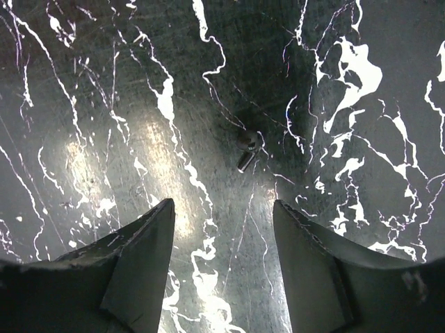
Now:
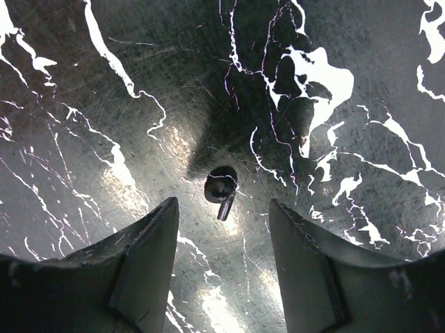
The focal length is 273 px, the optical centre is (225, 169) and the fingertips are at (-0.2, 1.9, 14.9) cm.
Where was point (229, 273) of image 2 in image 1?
[228, 225]
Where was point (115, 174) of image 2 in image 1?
[158, 105]
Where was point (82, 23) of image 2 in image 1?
out of view
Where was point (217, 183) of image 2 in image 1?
[250, 134]
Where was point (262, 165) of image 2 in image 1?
[290, 130]
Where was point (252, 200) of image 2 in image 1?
[272, 159]
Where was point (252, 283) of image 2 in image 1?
[245, 240]
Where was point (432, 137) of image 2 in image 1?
[424, 140]
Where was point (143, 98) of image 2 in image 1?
[211, 44]
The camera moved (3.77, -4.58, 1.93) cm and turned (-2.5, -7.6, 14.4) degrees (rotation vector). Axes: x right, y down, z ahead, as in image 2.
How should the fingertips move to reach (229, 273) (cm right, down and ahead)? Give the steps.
In image 1: (228, 225)
Lens distortion: small
Corrected for the turn = (228, 225) rotated by (2.5, 7.6, -14.4) degrees = (276, 206)
Parallax in y = 206 - 273 = -67 px
Pixels from centre = 206 - 169 = 37 px
Depth = (focal length * move down - pixels from centre * move ahead) / parallax = (273 * (-4.58) - 37 * 1.93) / (-67) = (-1250.34 - 71.41) / (-67) = -1321.75 / (-67) = 19.7 cm
Right of the camera = (x - centre x) * depth / focal length = (229 - 225) * 19.7 / 273 = 0.3 cm
Down from the camera = (y - centre y) * depth / focal length = (273 - 169) * 19.7 / 273 = 7.5 cm
From the fingertips = (right, down, depth) - fingertips = (0.3, 7.5, 19.7) - (-0.2, 1.9, 14.9) = (0.5, 5.6, 4.8) cm
If I closed now, would that point be between the fingertips? no
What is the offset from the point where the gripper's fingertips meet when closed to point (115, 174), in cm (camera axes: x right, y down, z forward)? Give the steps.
In image 1: (158, 105)
Lens distortion: small
Corrected for the turn = (158, 105) rotated by (2.5, 7.6, -14.4) degrees = (180, 108)
Parallax in y = 108 - 174 = -66 px
Pixels from centre = 108 - 169 = -61 px
Depth = (focal length * move down - pixels from centre * move ahead) / parallax = (273 * (-4.58) - (-61) * 1.93) / (-66) = (-1250.34 - (-117.73)) / (-66) = -1132.61 / (-66) = 17.2 cm
Right of the camera = (x - centre x) * depth / focal length = (115 - 225) * 17.2 / 273 = -6.9 cm
Down from the camera = (y - centre y) * depth / focal length = (174 - 169) * 17.2 / 273 = 0.3 cm
From the fingertips = (right, down, depth) - fingertips = (-6.9, 0.3, 17.2) - (-0.2, 1.9, 14.9) = (-6.7, -1.6, 2.3) cm
If I closed now, would that point be between the fingertips? no
